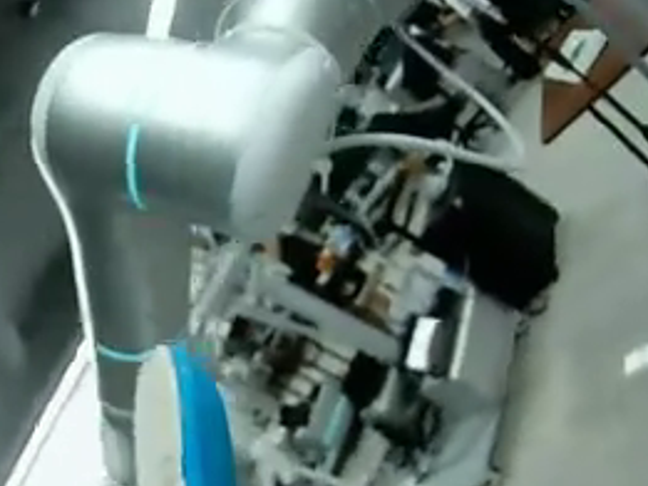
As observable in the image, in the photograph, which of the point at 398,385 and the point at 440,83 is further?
the point at 440,83

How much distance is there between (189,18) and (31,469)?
17.357ft

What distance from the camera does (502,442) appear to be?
1.771m

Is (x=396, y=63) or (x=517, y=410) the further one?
(x=396, y=63)

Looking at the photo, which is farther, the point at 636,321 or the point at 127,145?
the point at 636,321

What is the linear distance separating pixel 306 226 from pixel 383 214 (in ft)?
1.609

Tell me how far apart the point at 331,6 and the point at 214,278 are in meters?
1.500

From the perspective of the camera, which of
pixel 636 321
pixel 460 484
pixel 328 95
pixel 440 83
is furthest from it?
pixel 440 83

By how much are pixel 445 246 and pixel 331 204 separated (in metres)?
0.519

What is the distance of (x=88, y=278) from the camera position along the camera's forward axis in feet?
1.201

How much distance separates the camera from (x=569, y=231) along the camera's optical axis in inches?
84.55

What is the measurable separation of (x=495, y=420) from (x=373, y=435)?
1.281 metres

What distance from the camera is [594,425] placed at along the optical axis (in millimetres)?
1387

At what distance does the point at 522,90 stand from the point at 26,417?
19.486 feet

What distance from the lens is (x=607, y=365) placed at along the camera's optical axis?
149.3 cm

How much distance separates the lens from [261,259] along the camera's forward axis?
211.5cm

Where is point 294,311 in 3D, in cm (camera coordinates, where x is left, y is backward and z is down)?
(12.2, -215.0, 28.1)

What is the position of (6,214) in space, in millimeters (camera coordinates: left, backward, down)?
(2533, -3742, -357)

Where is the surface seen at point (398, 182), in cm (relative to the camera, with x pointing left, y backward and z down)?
(-33.4, -232.9, -27.8)

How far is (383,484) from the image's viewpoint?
2.280 metres

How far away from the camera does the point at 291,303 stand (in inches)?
84.20

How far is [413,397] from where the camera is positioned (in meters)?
2.291

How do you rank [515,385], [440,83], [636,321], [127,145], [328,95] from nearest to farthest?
[127,145] → [328,95] → [636,321] → [515,385] → [440,83]
